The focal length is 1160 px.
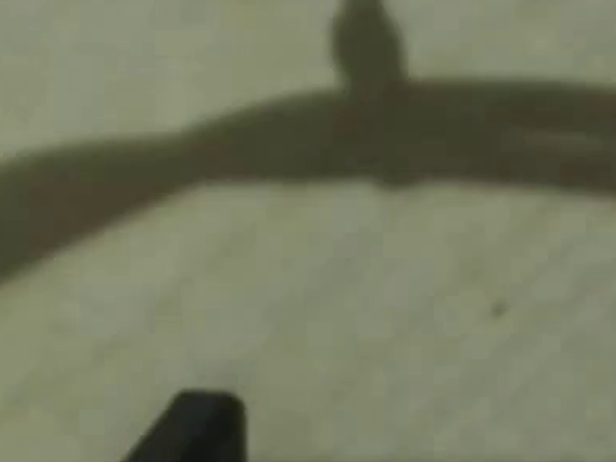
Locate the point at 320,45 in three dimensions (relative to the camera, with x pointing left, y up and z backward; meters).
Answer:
(-0.001, 0.022, -0.139)

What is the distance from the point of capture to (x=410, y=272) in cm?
14.6

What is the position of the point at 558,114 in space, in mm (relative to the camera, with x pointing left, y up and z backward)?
(-30, 14, -142)

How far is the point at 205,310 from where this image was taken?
146 mm

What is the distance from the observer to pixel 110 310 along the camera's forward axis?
146 millimetres

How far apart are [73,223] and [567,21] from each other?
0.064m

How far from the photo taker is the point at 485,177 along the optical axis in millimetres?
143

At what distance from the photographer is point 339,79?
0.459ft

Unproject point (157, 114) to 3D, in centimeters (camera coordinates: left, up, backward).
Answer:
(1.8, 1.4, -14.0)

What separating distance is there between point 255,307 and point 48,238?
0.027 m

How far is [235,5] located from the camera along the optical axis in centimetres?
13.8

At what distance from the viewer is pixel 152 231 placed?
0.472ft

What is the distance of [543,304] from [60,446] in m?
0.065

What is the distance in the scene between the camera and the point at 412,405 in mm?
151

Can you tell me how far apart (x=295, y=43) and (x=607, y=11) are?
37 millimetres

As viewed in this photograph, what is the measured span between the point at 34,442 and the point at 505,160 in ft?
0.231

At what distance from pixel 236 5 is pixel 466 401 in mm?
58

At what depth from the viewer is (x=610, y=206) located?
145 mm
